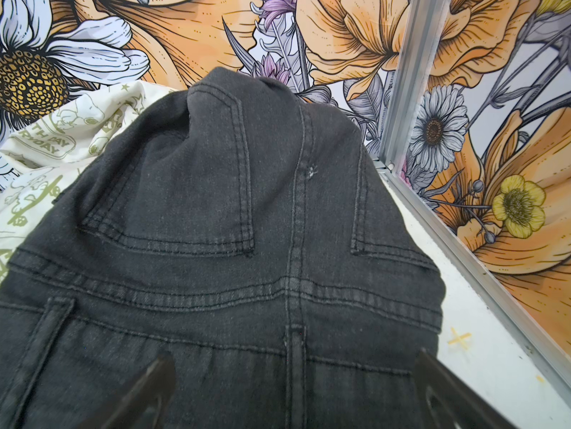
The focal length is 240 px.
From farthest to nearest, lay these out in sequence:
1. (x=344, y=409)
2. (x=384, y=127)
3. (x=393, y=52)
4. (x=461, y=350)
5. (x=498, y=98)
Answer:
1. (x=384, y=127)
2. (x=393, y=52)
3. (x=498, y=98)
4. (x=461, y=350)
5. (x=344, y=409)

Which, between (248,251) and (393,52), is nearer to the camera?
(248,251)

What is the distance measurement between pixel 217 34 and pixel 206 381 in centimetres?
39.5

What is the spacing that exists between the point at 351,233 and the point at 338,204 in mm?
26

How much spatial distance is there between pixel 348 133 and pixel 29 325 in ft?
0.80

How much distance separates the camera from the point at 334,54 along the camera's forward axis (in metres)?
0.39

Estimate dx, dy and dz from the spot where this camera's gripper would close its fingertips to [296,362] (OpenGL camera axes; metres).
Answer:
(0.004, -0.021, -0.036)

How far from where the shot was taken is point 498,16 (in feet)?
0.89

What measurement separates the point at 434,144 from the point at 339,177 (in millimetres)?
281

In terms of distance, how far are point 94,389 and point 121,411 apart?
0.08m

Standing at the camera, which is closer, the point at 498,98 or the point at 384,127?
the point at 498,98

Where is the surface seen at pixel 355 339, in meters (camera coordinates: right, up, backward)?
(0.041, -0.068, -0.135)

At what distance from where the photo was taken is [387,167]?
1.475 ft

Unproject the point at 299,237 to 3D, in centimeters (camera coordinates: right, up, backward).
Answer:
(1.1, -1.7, -17.2)

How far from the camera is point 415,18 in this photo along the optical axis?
364 mm

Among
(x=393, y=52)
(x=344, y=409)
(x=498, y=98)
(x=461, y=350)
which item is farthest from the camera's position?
(x=393, y=52)

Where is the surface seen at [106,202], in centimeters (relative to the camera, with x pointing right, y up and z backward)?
(-12.3, 0.7, -17.0)

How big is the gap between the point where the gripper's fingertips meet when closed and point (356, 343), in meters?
0.06

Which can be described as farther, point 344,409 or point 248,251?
point 248,251

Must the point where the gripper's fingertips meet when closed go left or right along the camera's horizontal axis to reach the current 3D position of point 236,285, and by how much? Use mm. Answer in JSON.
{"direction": "left", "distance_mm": 36}

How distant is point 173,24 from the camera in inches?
13.45

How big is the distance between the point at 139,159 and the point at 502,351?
0.32 m

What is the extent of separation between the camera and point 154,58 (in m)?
0.36

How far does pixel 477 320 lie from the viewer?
0.670 ft

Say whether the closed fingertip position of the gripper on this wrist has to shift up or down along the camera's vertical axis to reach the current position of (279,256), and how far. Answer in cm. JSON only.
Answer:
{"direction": "up", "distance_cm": 2.7}

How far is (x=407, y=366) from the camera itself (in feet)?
0.43

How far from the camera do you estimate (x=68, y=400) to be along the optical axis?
117 mm
